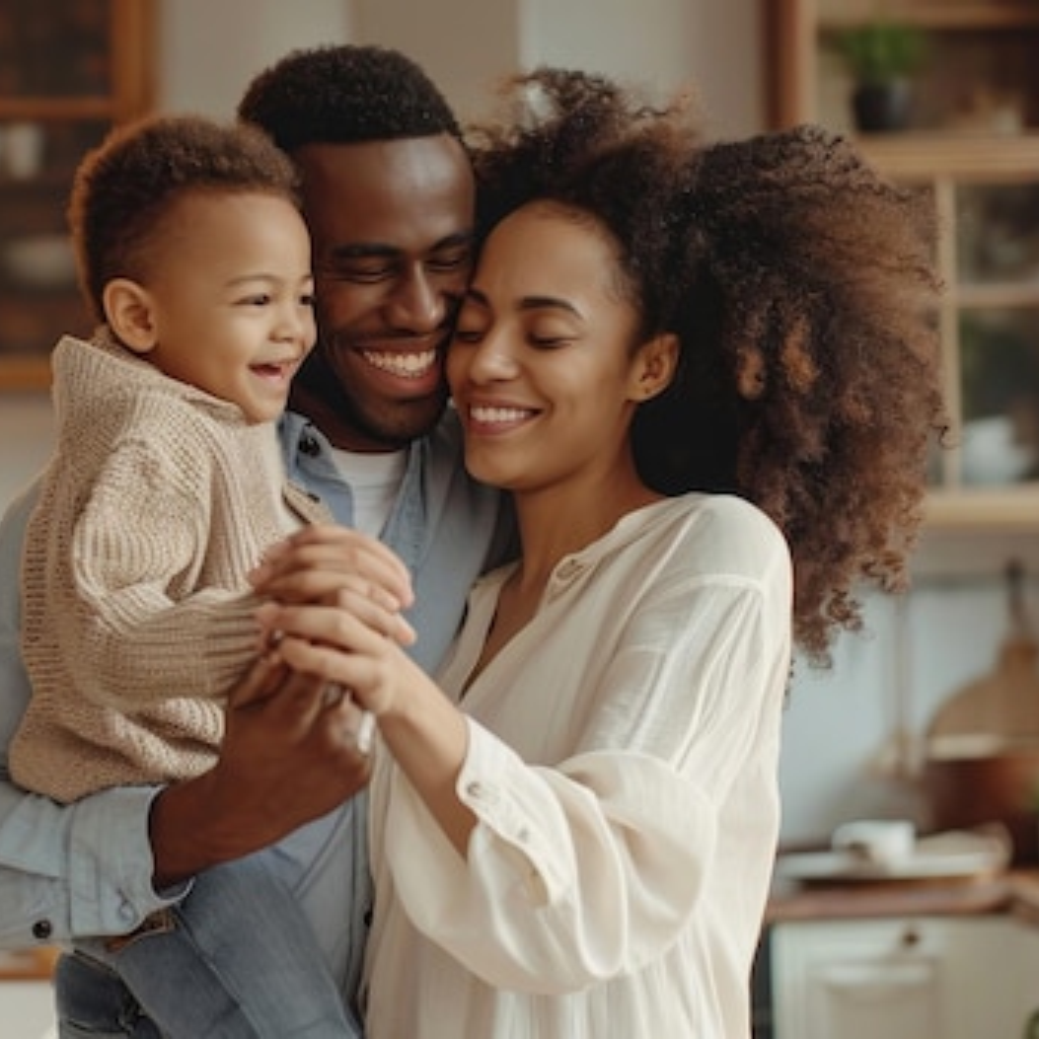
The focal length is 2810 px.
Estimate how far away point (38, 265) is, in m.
5.34
